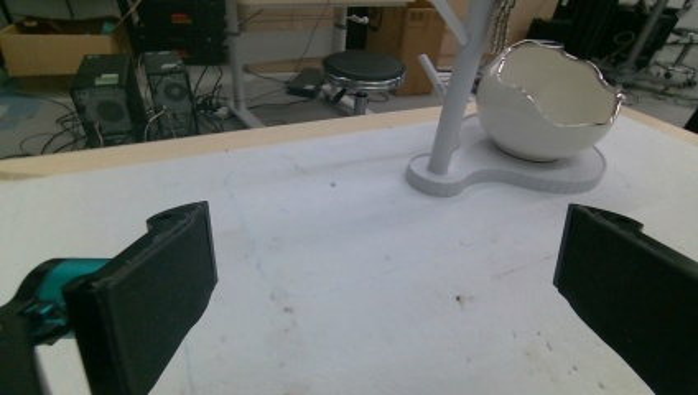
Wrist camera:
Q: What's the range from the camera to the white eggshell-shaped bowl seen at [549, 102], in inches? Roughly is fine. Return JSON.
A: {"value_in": 16}
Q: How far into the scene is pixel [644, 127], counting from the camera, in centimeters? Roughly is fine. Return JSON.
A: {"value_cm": 53}
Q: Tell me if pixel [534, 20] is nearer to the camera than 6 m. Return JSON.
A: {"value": true}
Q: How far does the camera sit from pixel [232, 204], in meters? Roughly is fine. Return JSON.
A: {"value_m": 0.30}
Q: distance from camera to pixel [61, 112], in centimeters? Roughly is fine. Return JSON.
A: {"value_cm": 175}
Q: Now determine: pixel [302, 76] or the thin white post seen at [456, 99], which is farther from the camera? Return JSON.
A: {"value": "pixel [302, 76]"}
